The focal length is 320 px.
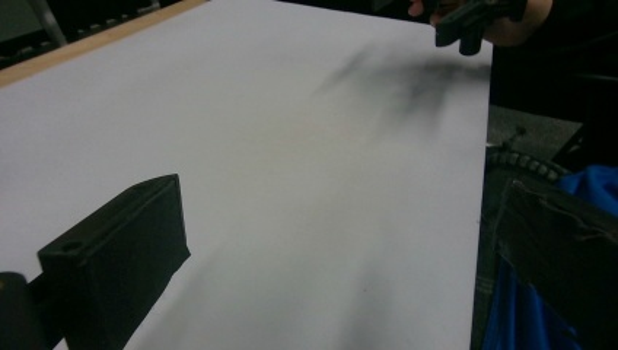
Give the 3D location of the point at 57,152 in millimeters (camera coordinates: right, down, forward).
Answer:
(-222, -20, 277)

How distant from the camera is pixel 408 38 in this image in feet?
1.584

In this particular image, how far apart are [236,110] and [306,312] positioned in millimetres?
224

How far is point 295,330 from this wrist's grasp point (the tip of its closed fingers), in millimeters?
103

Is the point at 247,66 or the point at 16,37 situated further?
the point at 16,37

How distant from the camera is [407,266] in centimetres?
20.9

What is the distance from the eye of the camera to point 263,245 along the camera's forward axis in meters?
0.216

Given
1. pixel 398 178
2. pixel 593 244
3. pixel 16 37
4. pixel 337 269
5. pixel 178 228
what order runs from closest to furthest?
pixel 593 244, pixel 178 228, pixel 337 269, pixel 398 178, pixel 16 37

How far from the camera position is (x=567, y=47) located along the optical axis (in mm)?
364

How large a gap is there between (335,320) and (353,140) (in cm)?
17.0

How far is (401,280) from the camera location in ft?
0.660

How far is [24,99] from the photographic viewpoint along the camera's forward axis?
0.335 meters

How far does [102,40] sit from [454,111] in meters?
0.522

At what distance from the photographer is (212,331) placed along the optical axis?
175 millimetres

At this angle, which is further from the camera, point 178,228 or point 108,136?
point 108,136

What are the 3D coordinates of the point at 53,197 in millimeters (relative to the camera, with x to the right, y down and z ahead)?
(-196, 17, 240)

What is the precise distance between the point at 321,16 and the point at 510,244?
55.0 cm

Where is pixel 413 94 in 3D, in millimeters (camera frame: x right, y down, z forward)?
(121, -95, 367)

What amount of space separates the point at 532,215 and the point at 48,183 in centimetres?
31.6

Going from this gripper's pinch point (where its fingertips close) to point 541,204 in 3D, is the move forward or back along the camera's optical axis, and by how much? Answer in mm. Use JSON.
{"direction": "back", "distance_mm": 41}

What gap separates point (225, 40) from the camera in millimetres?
466

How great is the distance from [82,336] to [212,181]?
0.202 meters

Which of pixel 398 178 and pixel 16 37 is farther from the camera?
pixel 16 37

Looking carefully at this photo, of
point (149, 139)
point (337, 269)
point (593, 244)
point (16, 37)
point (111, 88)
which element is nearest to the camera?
point (593, 244)

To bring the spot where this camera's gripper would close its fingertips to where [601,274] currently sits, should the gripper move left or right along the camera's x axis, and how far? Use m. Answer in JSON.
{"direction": "right", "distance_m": 0.046}

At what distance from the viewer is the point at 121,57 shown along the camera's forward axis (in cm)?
41.5

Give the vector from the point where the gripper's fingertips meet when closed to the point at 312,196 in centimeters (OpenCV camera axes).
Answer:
(-0.7, 0.9, 13.7)
